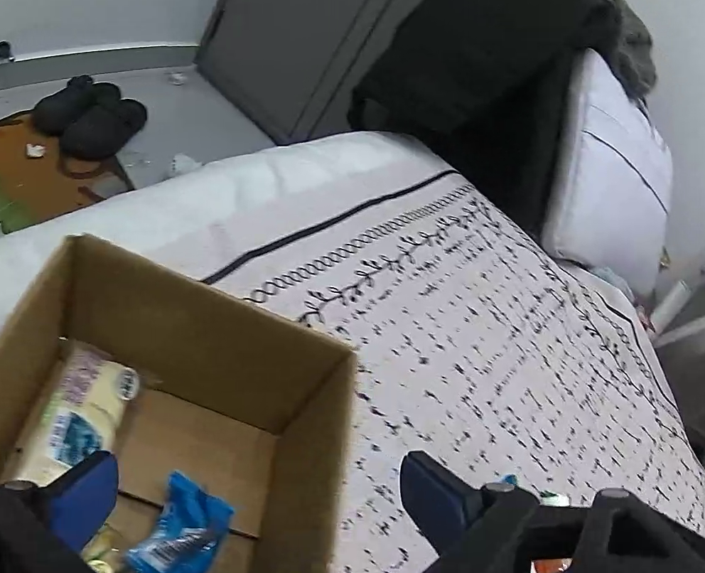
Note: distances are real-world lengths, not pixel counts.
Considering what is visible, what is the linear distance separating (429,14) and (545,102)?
178 millimetres

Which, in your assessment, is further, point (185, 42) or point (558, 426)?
point (185, 42)

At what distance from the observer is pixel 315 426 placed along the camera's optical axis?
0.836ft

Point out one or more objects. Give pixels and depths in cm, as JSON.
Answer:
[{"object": "blue wrapper", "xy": [181, 534], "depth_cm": 21.3}, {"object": "pale yellow packet", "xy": [85, 410], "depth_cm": 21.9}, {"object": "cardboard box", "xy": [309, 414], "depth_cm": 27.0}]

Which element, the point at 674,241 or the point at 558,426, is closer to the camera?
the point at 558,426

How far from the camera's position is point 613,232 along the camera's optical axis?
657 mm

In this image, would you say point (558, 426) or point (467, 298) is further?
point (467, 298)

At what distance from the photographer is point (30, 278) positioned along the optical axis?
28.4 centimetres

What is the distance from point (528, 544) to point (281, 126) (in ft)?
4.666

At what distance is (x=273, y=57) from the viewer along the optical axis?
4.427ft

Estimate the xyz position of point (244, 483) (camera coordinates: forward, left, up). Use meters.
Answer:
(0.270, 0.058, -0.108)

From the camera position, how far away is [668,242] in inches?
36.14

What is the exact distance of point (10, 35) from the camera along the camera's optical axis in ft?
3.101

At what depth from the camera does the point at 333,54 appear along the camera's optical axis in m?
1.247

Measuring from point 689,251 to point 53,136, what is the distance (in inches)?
52.87

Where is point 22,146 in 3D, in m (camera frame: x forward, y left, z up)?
(0.929, 0.679, 0.316)

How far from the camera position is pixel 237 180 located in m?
0.436

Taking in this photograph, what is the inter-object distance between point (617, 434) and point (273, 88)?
122.5 centimetres
